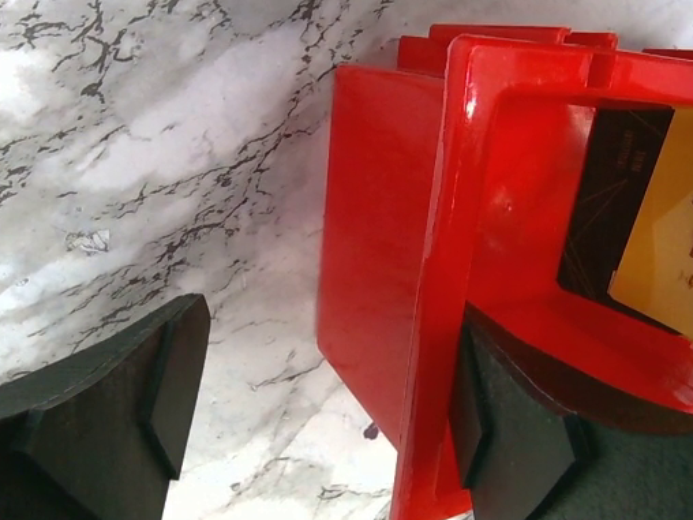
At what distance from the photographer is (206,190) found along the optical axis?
163 mm

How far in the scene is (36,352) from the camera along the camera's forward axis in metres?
0.159

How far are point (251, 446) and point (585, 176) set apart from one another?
17.7cm

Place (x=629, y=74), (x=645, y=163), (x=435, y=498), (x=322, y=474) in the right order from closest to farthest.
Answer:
(x=629, y=74)
(x=435, y=498)
(x=645, y=163)
(x=322, y=474)

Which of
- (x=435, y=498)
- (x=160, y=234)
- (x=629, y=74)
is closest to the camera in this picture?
(x=629, y=74)

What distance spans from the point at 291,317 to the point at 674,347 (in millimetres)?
148

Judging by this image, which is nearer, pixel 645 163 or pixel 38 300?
pixel 38 300

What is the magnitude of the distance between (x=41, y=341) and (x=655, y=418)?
15.9 centimetres

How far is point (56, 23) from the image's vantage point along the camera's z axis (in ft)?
0.427

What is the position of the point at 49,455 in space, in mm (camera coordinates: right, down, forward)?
(-40, 26, 71)

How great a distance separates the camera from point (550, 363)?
95 millimetres

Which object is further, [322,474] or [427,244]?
[322,474]

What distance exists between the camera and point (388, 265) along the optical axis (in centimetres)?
14.8

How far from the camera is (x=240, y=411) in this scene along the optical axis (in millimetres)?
200

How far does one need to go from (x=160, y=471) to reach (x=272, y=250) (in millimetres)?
83

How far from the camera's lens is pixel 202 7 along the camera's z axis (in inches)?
5.62

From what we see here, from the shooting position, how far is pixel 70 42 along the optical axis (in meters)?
0.133

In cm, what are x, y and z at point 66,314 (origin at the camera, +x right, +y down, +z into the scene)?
(-8.4, 1.6, 15.9)

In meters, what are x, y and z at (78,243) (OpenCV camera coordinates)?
(-0.077, -0.005, 0.153)

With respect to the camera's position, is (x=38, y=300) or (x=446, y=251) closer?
(x=446, y=251)

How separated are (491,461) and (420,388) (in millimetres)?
27

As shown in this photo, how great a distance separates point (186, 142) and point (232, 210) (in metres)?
0.026

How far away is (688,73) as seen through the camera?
118 millimetres
